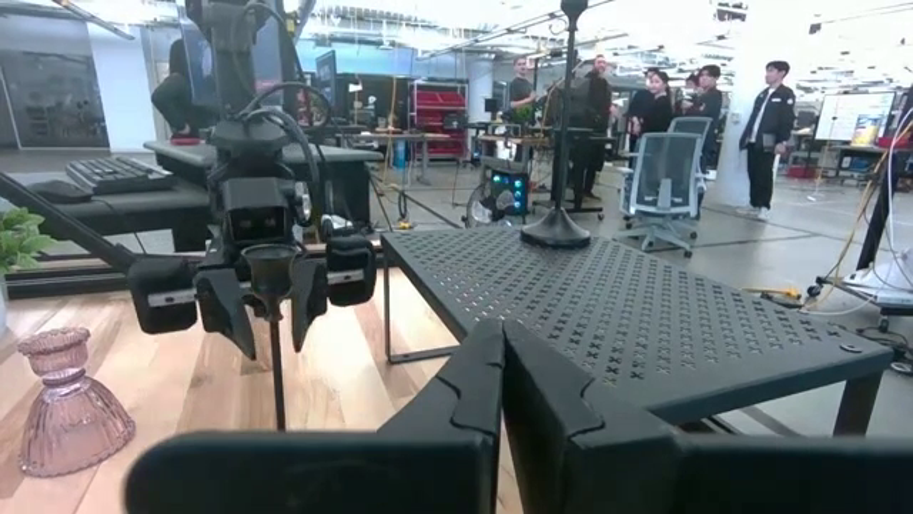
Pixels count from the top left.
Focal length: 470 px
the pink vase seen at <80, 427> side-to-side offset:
284 mm left
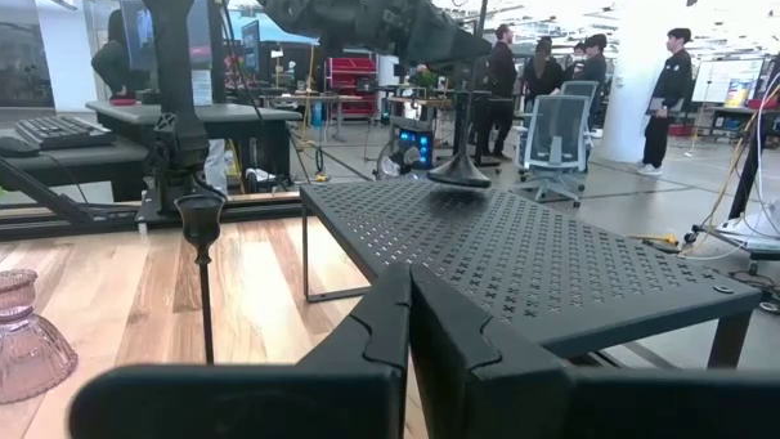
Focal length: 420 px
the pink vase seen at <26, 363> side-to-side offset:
286 mm left
